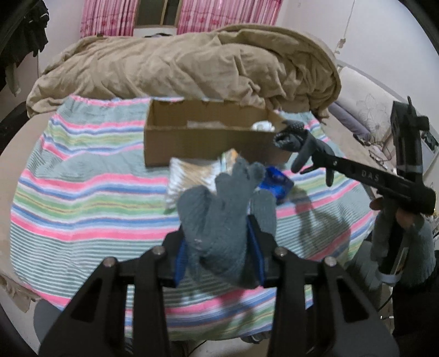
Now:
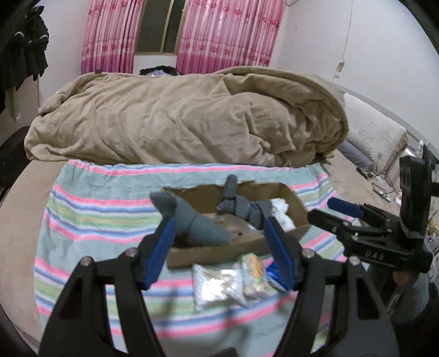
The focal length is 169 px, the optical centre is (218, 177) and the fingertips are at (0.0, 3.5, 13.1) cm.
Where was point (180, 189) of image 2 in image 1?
[168, 102]
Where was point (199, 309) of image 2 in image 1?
[171, 208]
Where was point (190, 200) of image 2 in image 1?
[176, 113]
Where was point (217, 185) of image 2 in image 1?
[202, 100]
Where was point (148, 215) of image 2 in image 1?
[135, 134]
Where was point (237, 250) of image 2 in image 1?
[217, 146]
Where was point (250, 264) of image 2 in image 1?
[229, 158]
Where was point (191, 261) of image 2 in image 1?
[169, 155]
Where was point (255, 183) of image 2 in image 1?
[240, 104]
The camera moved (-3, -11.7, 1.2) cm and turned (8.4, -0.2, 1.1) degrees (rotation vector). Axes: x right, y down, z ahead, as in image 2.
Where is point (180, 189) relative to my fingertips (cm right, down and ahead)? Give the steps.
In image 1: (168, 102)
Lens distortion: too large to triangulate
Depth ≈ 29.1 cm
Right of the camera = (x - centre x) · depth / focal length = (180 - 218) · 29.1 / 169 = -6.5 cm
Down from the camera = (y - centre y) · depth / focal length = (189 - 177) · 29.1 / 169 = 2.1 cm
Offset = (right, down, depth) - fingertips = (-6.5, 2.1, 29.1) - (0.0, 3.5, 13.1) = (-6.5, -1.4, 16.0) cm
Between the fingers? no
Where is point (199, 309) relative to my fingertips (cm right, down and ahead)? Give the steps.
In image 1: (171, 208)
Lens distortion: too large to triangulate
Depth ≈ 17.6 cm
Right of the camera ≈ -2.5 cm
Down from the camera ≈ 17.9 cm
Offset = (right, down, depth) - fingertips = (-2.5, 17.9, 17.6) - (0.0, 3.5, 13.1) = (-2.5, 14.4, 4.5) cm
Between the fingers? no
